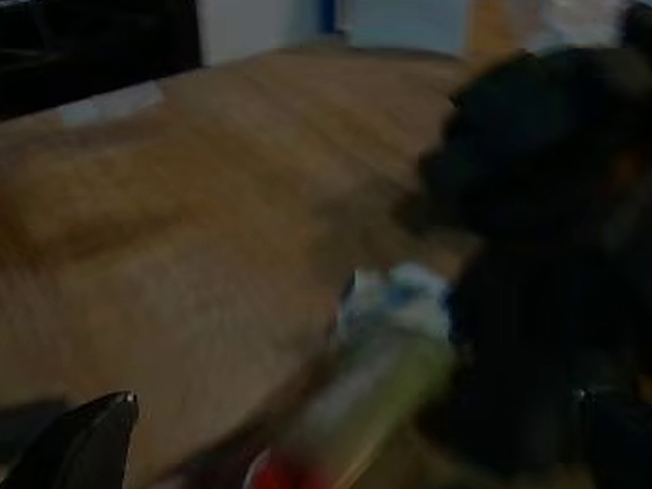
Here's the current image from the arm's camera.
depth reading for the point at (67, 217)	30.7 centimetres
the point at (21, 343) depth	24.6 centimetres
the point at (451, 160) camera distance	26.4 centimetres
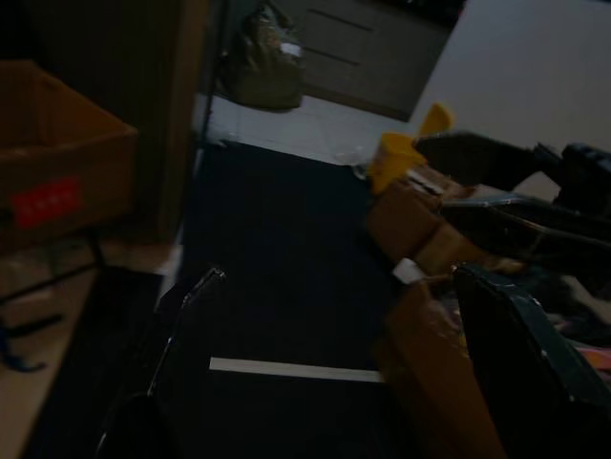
depth reading for the point at (452, 426)	83.8 centimetres
the point at (10, 308) depth	86.8 centimetres
the point at (369, 381) camera distance	100.5 centimetres
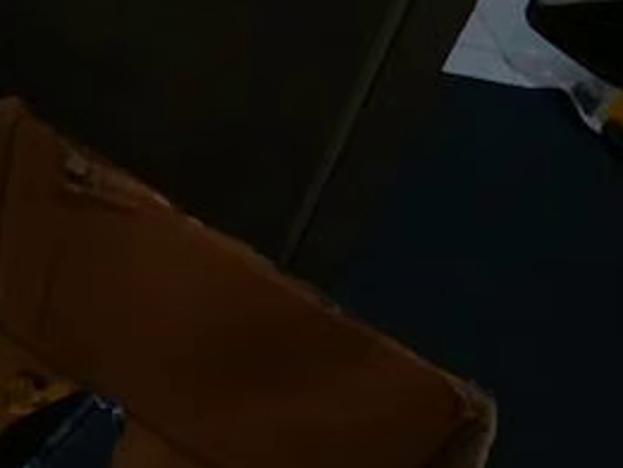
depth reading for the point at (44, 426)	9.3 centimetres
the point at (89, 225) depth	53.2 centimetres
the point at (387, 142) camera distance	74.8 centimetres
